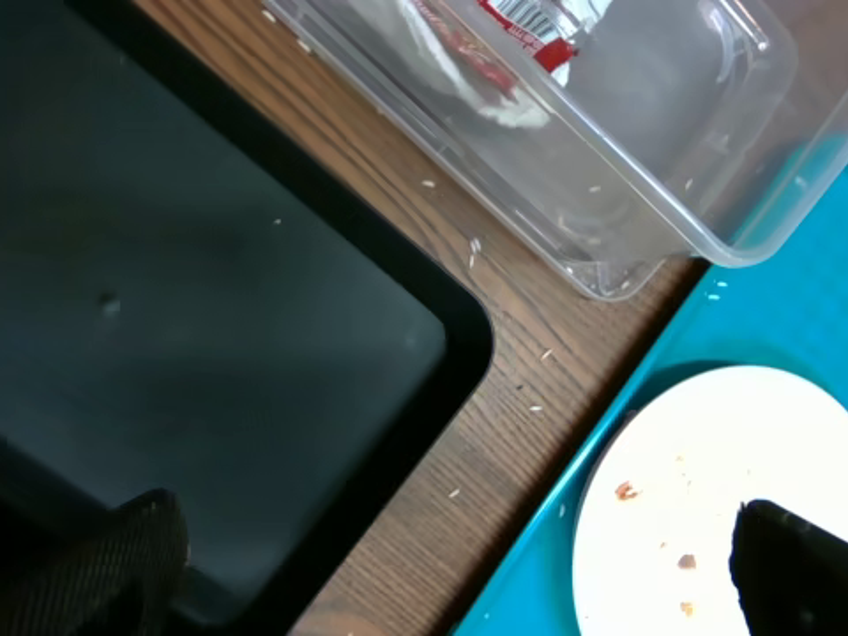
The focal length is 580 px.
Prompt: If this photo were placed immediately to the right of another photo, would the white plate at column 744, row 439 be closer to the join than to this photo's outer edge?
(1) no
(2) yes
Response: (1) no

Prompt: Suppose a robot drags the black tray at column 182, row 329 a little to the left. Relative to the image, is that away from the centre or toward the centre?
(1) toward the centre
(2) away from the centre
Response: (2) away from the centre

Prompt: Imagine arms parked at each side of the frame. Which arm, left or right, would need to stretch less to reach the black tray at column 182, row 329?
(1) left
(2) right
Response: (1) left

